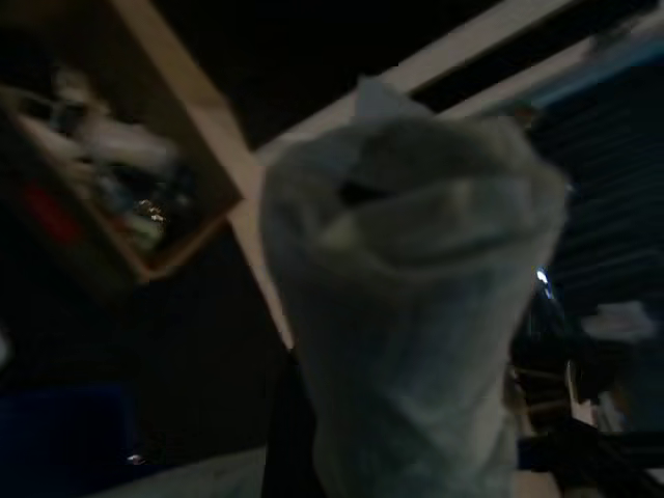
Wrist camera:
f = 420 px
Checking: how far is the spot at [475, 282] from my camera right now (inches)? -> 3.3 in
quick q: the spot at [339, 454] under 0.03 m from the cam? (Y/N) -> N
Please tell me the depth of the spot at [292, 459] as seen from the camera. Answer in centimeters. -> 8.1 cm
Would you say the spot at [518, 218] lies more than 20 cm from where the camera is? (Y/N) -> N
